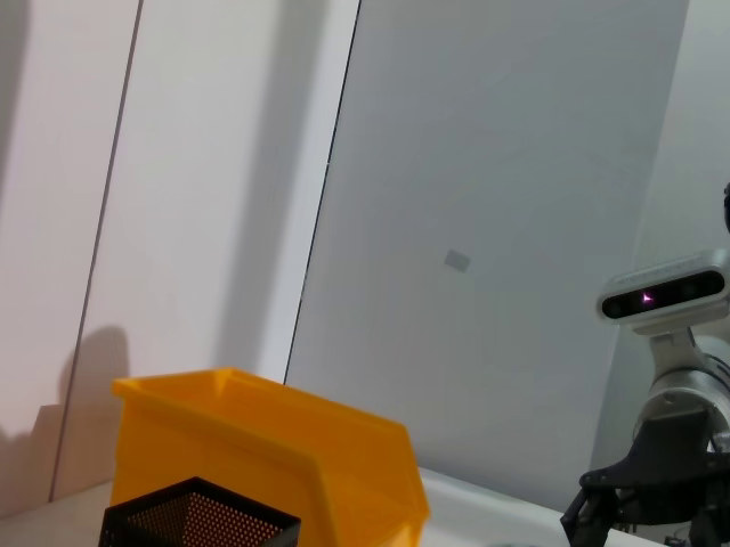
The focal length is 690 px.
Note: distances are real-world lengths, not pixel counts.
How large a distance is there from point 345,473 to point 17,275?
0.292m

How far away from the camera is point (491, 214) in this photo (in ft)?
2.887

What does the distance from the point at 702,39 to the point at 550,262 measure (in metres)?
2.002

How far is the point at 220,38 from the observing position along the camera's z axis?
0.649 m

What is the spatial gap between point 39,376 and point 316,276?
0.477 metres

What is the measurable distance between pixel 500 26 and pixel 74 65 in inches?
21.88

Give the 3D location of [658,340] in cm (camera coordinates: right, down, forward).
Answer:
(21.1, 4.5, 49.2)

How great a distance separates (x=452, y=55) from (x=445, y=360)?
1.288 ft

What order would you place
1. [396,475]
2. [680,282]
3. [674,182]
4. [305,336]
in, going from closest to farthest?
[680,282], [396,475], [305,336], [674,182]

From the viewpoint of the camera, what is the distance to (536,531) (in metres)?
0.716

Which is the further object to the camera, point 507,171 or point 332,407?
point 507,171

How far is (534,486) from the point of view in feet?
2.839

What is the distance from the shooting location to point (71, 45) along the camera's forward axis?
489 millimetres

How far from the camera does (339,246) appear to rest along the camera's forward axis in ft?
3.115

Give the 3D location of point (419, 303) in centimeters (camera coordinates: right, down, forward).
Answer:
(8.1, 3.6, 91.3)

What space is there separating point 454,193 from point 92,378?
50.4 centimetres

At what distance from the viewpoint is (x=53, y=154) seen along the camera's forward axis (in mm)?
494

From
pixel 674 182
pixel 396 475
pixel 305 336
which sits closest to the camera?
pixel 396 475

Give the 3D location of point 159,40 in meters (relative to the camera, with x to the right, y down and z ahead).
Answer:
(-0.162, -0.193, 0.572)

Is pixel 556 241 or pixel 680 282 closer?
pixel 680 282

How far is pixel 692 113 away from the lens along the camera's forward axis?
242.9 centimetres

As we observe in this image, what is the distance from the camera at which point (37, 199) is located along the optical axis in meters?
0.490
